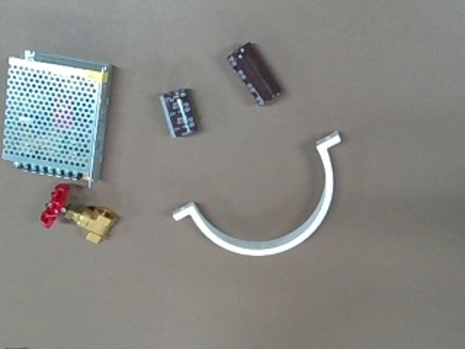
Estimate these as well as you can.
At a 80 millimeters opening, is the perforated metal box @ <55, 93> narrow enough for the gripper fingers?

No

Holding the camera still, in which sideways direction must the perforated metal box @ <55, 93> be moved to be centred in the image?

Right

